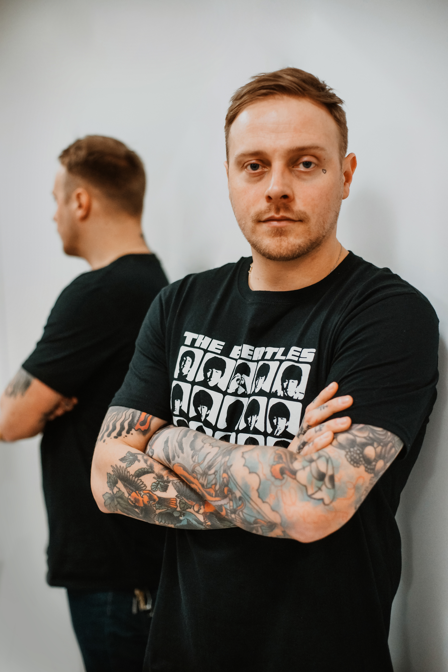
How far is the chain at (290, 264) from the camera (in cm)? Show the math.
Endpoints: (252, 253), (348, 253)
Real size ≈ 12.9 cm
Apparent size = 348 − 252 = 96 px
Focal length ≈ 930 px
Distance = focal length × real size / apparent size = 930 × 12.9 / 96 = 125.0 cm
